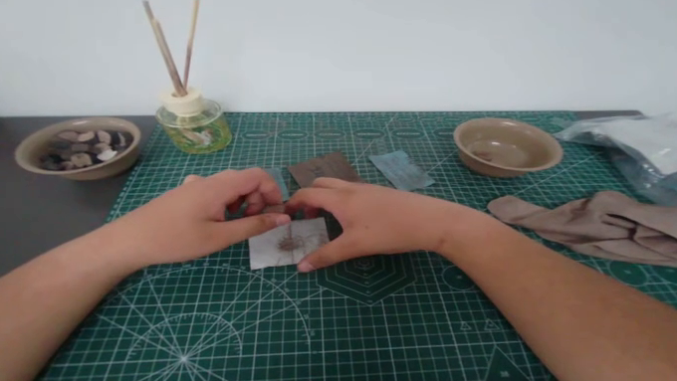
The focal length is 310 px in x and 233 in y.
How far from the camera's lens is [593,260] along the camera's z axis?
281 millimetres

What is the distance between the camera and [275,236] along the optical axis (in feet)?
0.957

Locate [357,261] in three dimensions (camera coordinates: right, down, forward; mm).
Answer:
(17, 86, 273)

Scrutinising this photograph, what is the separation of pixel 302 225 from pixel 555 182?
0.297m

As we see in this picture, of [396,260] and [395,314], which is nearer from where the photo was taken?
[395,314]

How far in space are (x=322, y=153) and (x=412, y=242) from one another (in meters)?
0.211

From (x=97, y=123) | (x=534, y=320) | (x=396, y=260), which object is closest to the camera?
(x=534, y=320)

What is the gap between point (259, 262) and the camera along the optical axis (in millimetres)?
268

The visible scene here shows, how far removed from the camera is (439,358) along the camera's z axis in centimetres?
21.8

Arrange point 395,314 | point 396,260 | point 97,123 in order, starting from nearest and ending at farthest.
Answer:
1. point 395,314
2. point 396,260
3. point 97,123

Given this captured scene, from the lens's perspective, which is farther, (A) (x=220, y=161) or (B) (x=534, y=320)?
(A) (x=220, y=161)

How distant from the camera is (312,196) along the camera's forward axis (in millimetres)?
267

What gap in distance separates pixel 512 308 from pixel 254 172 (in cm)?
22.7

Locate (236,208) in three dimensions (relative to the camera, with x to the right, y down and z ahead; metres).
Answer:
(-0.093, 0.022, 0.279)

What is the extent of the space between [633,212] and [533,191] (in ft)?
0.281

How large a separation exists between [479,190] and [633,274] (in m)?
0.163

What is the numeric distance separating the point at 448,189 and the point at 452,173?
1.39 inches

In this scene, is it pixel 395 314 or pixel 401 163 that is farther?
pixel 401 163

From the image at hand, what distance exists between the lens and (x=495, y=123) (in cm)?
35.8

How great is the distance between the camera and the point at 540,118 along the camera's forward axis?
459 millimetres

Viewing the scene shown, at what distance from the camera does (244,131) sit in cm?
41.3

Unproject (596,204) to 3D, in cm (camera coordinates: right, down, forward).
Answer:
(25.9, 2.0, 31.4)

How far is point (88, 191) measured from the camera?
346mm
